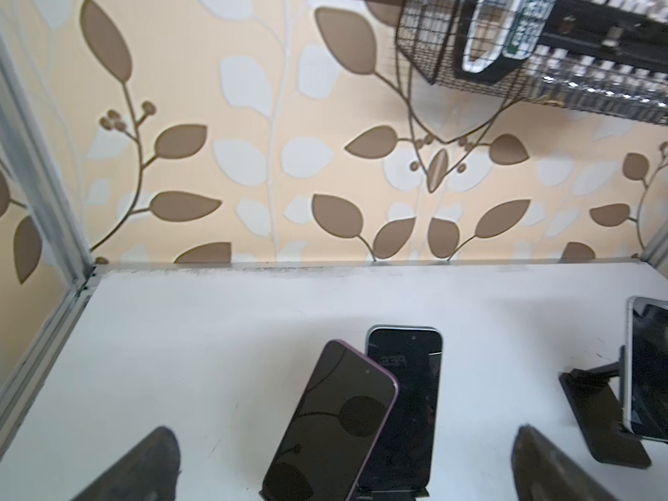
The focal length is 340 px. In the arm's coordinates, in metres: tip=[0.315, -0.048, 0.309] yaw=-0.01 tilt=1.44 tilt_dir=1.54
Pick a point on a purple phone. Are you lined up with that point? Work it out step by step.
Purple phone: pixel (331, 443)
Spot straight below the gripper: below the picture
Error right in the picture ≈ 0.011 m
Error up in the picture ≈ 0.094 m
Picture right, in the arm's axes = (cos(yaw), sin(yaw)) = (cos(-0.01), sin(-0.01)) = (1.000, -0.010)
Picture up, in the arm's axes = (-sin(yaw), cos(yaw)) = (0.010, 1.000)
Move = error right * picture right + error up * picture up = 0.011 * (1.000, -0.010) + 0.094 * (0.010, 1.000) = (0.012, 0.094) m
Goal = tip + move = (0.315, -0.048) + (0.012, 0.094) = (0.327, 0.046) m
Distance to move = sqrt(0.012^2 + 0.094^2) = 0.095 m
Lined up (within 0.02 m)? 0.095 >= 0.02, so no
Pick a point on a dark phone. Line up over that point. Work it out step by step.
Dark phone: pixel (409, 402)
Spot straight below the gripper: below the picture
Error right in the picture ≈ 0.081 m
Error up in the picture ≈ 0.130 m
Picture right, in the arm's axes = (cos(yaw), sin(yaw)) = (cos(-0.01), sin(-0.01)) = (1.000, -0.010)
Picture up, in the arm's axes = (-sin(yaw), cos(yaw)) = (0.010, 1.000)
Move = error right * picture right + error up * picture up = 0.081 * (1.000, -0.010) + 0.130 * (0.010, 1.000) = (0.082, 0.129) m
Goal = tip + move = (0.315, -0.048) + (0.082, 0.129) = (0.397, 0.081) m
Distance to move = sqrt(0.082^2 + 0.129^2) = 0.153 m
Lined up before the move (within 0.02 m)? 0.153 >= 0.02, so no
